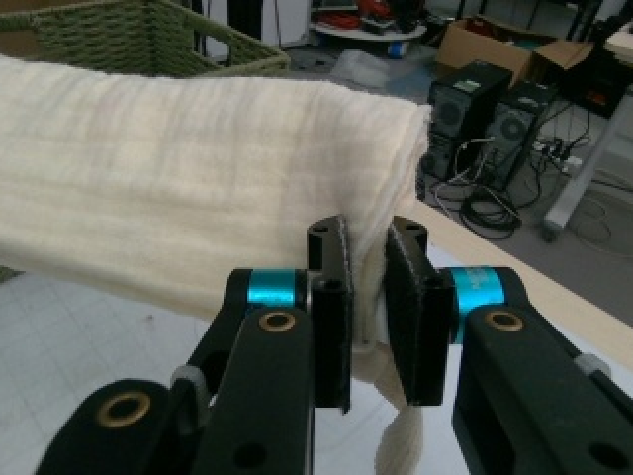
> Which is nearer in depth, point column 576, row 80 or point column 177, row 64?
Going with point column 177, row 64.
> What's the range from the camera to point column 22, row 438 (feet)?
0.8 ft.
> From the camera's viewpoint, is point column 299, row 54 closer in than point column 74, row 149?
Nope
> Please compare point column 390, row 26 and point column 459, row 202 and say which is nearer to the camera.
Going with point column 459, row 202.
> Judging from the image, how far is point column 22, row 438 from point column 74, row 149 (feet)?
They're about 0.6 ft apart.
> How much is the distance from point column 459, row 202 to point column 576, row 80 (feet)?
approx 4.6 ft
